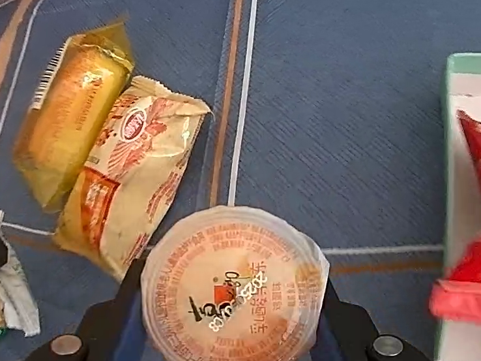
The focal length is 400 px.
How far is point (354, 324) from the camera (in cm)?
8.4
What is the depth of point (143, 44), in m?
0.247
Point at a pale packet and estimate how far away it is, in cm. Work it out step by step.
Pixel: (125, 187)
Edges: (90, 259), (172, 92)
Size in pixels = √((172 − 90)² + (259 − 92)²) = 186 px
Actual size ≈ 8.8 cm
Depth = focal length × actual size / size in pixels = 400 × 8.8 / 186 = 18.9 cm
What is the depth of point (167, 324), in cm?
9.6
